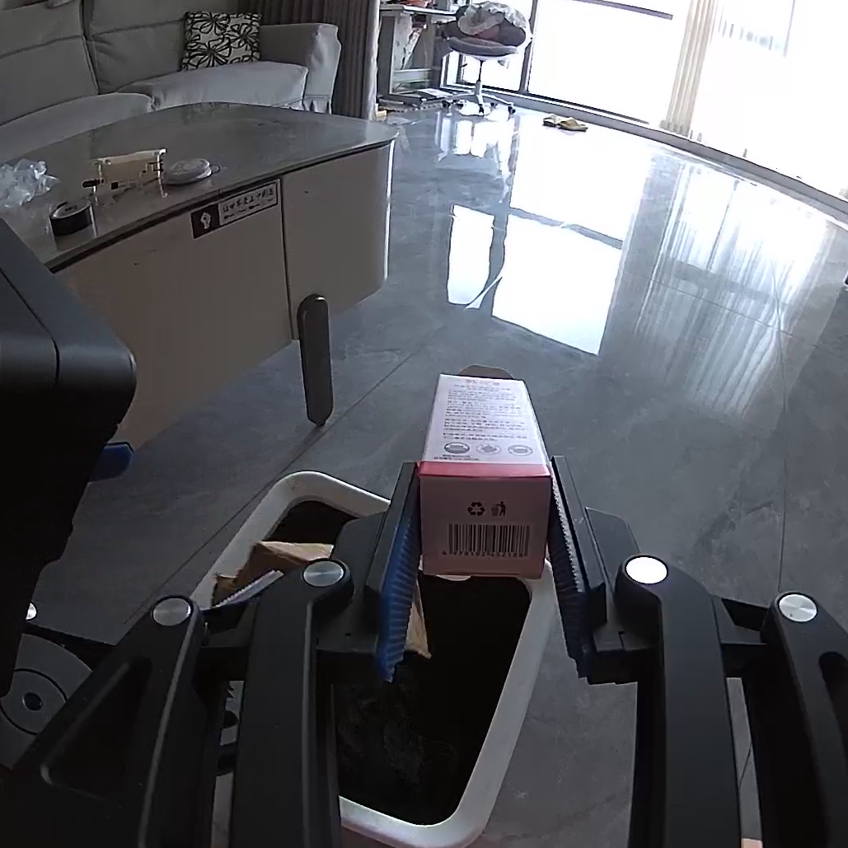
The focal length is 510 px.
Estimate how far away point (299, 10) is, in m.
2.010
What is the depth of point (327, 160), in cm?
54.9
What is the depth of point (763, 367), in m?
1.045
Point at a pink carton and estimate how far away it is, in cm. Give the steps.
Position in the image: (484, 470)
Edges: (418, 473), (550, 479)
Apparent size = √((550 − 418)² + (479 − 473)²) = 132 px
Real size ≈ 2.7 cm
Distance = focal length × real size ÷ apparent size = 510 × 2.7 ÷ 132 = 10.4 cm
